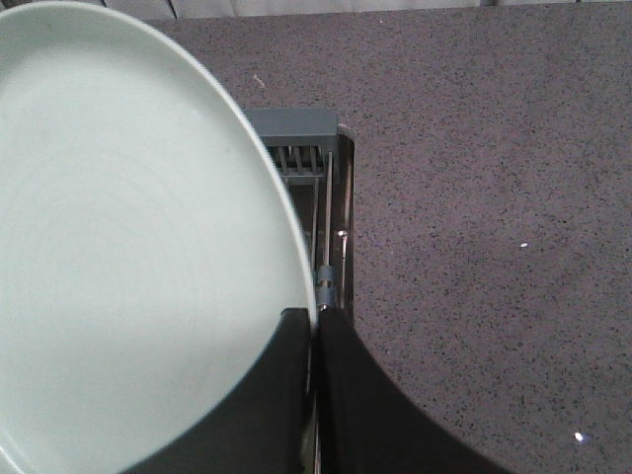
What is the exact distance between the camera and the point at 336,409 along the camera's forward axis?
7.6 cm

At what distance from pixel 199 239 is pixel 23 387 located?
0.085 metres

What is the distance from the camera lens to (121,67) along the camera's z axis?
0.143m

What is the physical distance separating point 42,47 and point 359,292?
0.976 feet

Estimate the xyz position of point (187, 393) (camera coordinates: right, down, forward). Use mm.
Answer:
(-39, 52, 149)

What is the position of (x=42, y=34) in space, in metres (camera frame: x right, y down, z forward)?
(-0.079, -0.055, 0.143)

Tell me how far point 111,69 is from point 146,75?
0.038 feet

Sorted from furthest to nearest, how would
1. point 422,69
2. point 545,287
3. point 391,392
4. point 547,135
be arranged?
point 422,69, point 547,135, point 545,287, point 391,392

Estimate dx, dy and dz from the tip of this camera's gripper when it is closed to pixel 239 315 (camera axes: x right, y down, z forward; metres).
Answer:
(-0.022, -0.003, 0.021)

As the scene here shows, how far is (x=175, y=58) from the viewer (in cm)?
13.4

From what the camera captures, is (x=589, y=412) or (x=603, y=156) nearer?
(x=589, y=412)

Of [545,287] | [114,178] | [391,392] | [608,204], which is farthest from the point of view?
[608,204]

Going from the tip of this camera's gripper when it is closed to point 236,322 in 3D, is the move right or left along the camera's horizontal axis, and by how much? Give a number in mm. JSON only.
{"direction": "left", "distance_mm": 23}

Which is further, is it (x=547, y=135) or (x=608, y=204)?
(x=547, y=135)

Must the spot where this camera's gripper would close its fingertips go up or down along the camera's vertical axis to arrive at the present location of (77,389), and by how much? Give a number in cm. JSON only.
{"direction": "down", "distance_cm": 2.4}

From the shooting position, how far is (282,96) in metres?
0.522

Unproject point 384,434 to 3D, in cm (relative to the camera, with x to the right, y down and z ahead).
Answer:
(0.9, 2.9, 6.8)

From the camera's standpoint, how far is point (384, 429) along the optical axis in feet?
0.227

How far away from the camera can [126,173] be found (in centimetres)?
14.8

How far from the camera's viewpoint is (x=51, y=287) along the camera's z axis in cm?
16.0

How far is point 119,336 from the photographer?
0.154 meters

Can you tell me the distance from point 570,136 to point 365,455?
466 millimetres

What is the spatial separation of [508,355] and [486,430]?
0.055m

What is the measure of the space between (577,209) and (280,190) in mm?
367

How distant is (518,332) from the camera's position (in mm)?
364

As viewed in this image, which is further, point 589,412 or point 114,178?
point 589,412

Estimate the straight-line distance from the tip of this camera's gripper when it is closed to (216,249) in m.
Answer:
0.042
